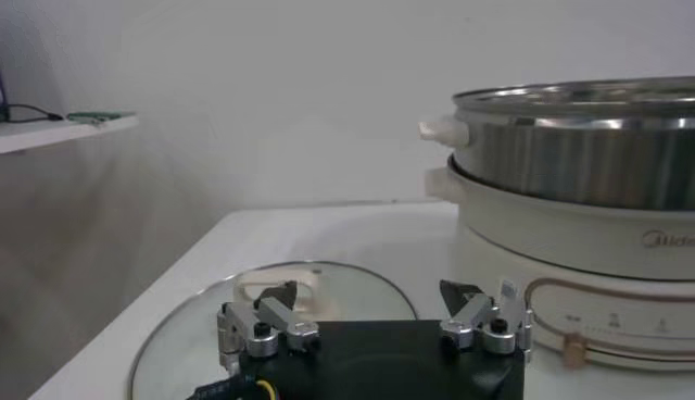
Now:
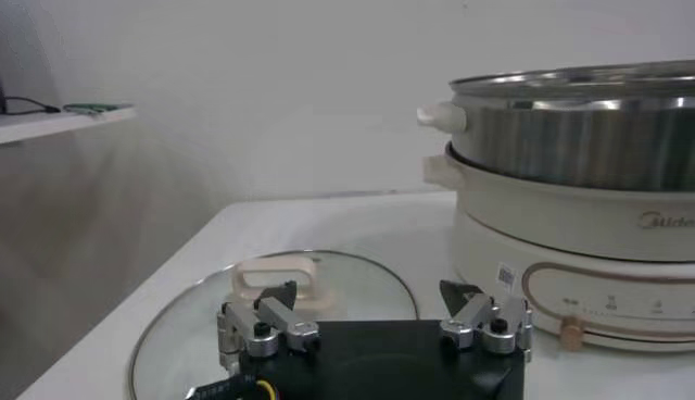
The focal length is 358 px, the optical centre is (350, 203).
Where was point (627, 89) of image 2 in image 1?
[629, 109]
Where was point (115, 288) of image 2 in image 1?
[115, 295]
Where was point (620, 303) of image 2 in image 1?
[623, 321]
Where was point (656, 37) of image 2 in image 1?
[656, 51]
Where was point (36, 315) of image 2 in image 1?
[34, 322]
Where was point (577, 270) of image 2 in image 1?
[579, 286]
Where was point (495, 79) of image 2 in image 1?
[497, 92]
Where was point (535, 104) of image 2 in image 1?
[538, 122]
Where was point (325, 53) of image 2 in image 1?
[327, 64]
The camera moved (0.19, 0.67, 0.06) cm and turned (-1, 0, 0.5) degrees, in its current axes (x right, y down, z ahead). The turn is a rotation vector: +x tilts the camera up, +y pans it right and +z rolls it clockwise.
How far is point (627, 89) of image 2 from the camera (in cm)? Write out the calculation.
Same point in image 1: (629, 109)
Lens distortion: small
Corrected for the turn = (629, 109) rotated by (1, 0, -0.5) degrees = (629, 100)
Shift in y = 100 - 89 = 11 px
Pixels from centre = 100 - 203 = -103 px
Depth = (focal length * move down - pixels from centre * move ahead) / shift = (358 * 0.67 - (-103) * 0.06) / 11 = (239.86 - (-6.18)) / 11 = 246.04 / 11 = 22.4 cm
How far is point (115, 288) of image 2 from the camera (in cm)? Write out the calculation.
Same point in image 1: (115, 295)
Lens distortion: small
Corrected for the turn = (115, 295) rotated by (1, 0, -0.5) degrees = (117, 290)
Shift in x = 117 - 115 = 2 px, too small to triangulate
Depth by eye: about 85.9 cm
